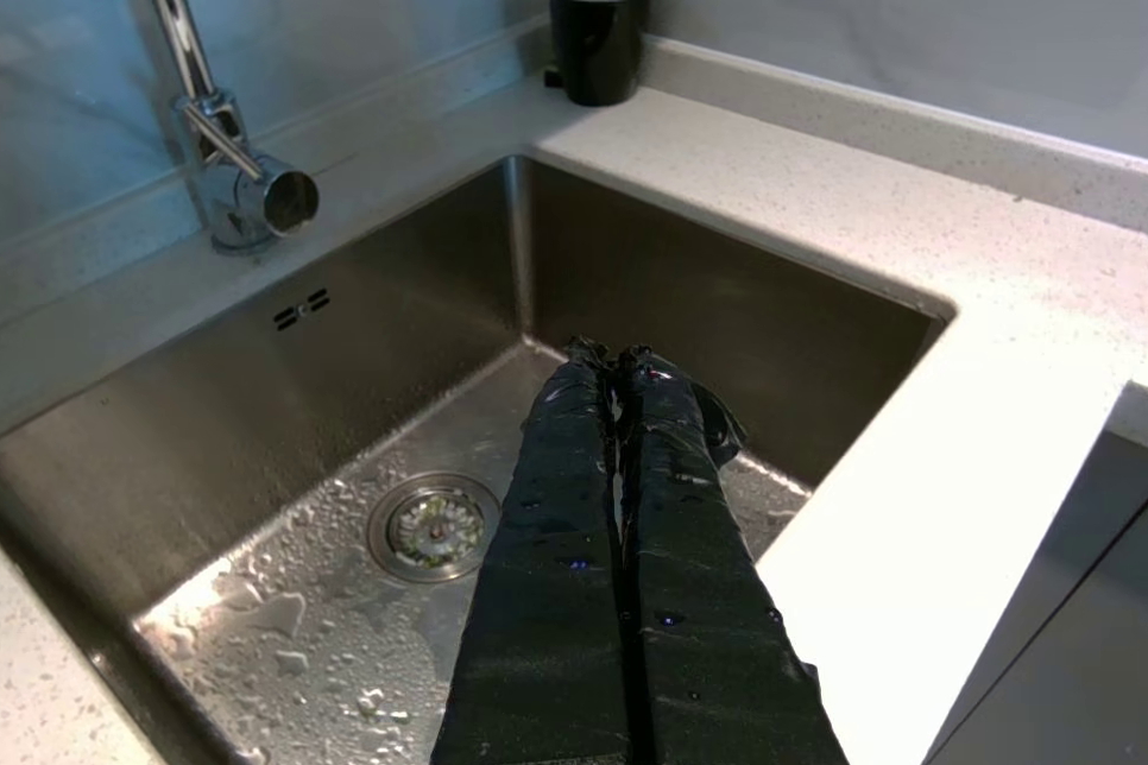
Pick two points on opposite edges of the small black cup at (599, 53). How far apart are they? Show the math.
True size ≈ 7.8 cm
Opposite edges: (556, 53), (642, 53)
Size in pixels = 642 − 556 = 86 px
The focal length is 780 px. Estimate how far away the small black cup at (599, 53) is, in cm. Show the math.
Distance = focal length × true size / size in pixels = 780 × 7.8 / 86 = 70.7 cm
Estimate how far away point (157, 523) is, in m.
0.599
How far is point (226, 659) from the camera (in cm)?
60.2
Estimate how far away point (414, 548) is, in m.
0.669
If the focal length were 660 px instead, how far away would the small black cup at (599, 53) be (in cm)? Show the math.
Distance = focal length × true size / size in pixels = 660 × 7.8 / 86 = 59.9 cm
